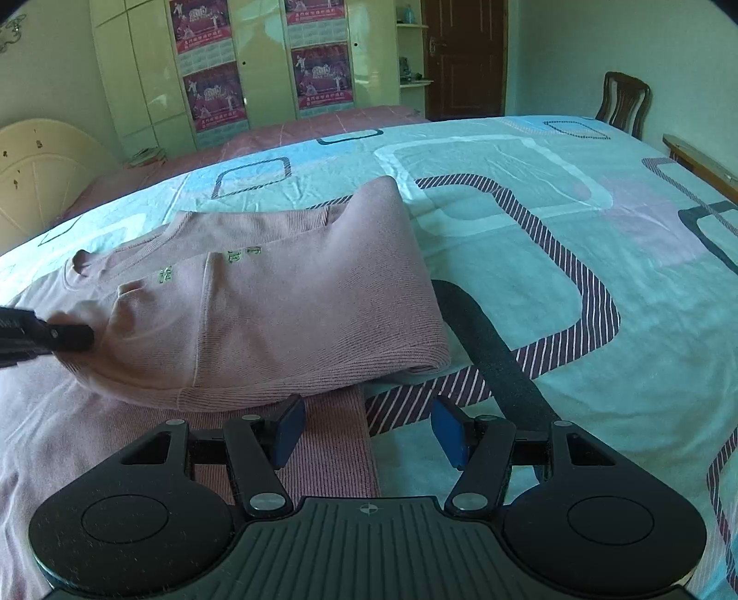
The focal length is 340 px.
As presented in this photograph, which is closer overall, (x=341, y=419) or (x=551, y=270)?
(x=341, y=419)

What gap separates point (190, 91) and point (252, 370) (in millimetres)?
2512

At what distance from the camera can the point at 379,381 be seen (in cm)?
17.1

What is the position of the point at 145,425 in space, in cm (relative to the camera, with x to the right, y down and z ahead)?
(-12.5, 6.0, 15.9)

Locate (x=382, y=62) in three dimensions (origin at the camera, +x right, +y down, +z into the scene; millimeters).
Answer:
(110, -1808, 1930)

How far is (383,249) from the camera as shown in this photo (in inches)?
8.52

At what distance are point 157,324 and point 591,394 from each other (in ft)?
0.877

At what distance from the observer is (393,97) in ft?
7.022

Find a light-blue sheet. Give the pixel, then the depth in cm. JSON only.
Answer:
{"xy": [530, 221], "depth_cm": 28.0}

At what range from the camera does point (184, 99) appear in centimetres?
176.8

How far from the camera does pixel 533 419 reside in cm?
15.6

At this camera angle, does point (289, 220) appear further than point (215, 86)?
No

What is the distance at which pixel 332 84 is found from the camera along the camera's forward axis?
1.980 m

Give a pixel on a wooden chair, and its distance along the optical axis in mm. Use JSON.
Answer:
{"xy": [622, 104], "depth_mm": 1410}

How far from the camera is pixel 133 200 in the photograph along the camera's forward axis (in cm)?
44.2

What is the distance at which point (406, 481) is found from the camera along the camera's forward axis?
0.468ft

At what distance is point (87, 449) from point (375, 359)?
19.1 centimetres

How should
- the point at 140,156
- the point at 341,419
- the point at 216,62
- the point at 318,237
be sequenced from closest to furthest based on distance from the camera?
the point at 341,419 → the point at 318,237 → the point at 216,62 → the point at 140,156

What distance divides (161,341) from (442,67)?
3.203m

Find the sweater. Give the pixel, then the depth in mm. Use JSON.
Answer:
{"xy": [300, 314], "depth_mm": 185}
